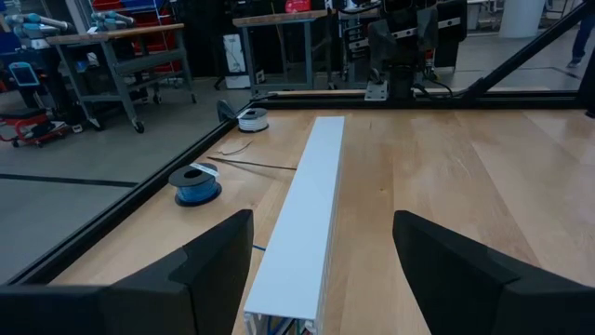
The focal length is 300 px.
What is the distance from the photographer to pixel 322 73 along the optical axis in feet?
11.65

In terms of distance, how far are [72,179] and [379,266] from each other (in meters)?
2.56

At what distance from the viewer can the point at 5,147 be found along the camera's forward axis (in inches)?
113.73

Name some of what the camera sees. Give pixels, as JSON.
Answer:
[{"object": "cables", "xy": [282, 327]}]

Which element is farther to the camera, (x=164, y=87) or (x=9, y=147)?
(x=164, y=87)

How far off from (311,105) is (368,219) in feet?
1.47

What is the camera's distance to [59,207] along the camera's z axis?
1.85m

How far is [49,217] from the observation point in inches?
69.94

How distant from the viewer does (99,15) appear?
311.3 centimetres

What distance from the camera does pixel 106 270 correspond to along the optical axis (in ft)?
1.06

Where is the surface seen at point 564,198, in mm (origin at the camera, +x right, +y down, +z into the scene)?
(323, 34, 363)

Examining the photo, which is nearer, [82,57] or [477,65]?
[82,57]

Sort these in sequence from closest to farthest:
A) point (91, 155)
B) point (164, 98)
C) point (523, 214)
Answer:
point (523, 214)
point (91, 155)
point (164, 98)

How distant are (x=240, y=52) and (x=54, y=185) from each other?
2734 mm

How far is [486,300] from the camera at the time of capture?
63 mm

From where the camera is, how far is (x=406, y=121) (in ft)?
2.05

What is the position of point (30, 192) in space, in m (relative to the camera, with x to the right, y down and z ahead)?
(-1.870, 0.150, 2.063)

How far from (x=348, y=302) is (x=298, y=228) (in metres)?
0.08
